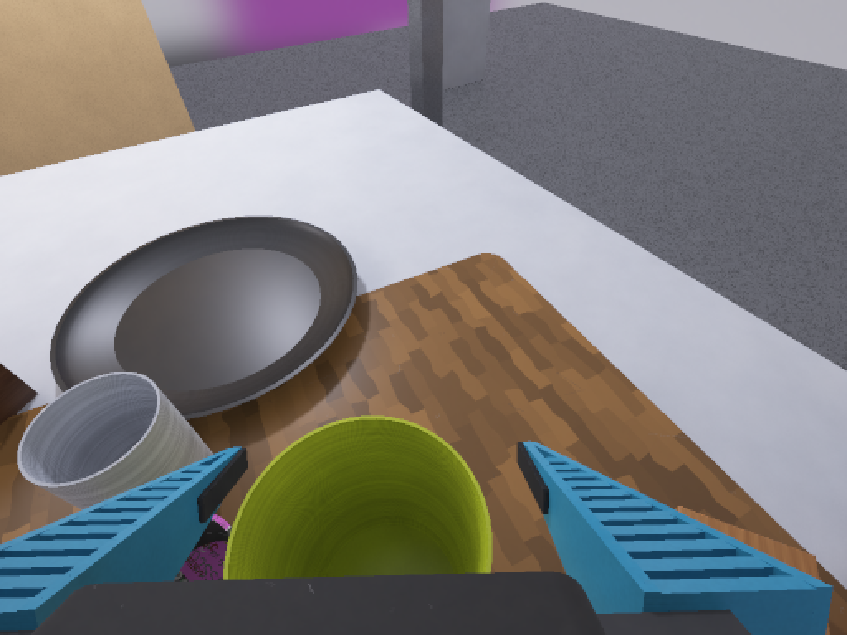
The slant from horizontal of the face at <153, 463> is 90°.
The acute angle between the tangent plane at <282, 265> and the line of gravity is 90°.
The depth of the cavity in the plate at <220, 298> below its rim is 1.5 centimetres.
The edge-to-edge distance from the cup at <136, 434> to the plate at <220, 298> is 0.5 centimetres.
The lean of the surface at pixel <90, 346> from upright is 66°.
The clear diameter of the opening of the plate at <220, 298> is 22.1 centimetres.
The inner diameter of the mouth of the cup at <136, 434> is 5.5 centimetres.
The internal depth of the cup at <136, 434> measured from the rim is 7.0 centimetres.
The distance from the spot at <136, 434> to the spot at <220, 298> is 13.9 centimetres.
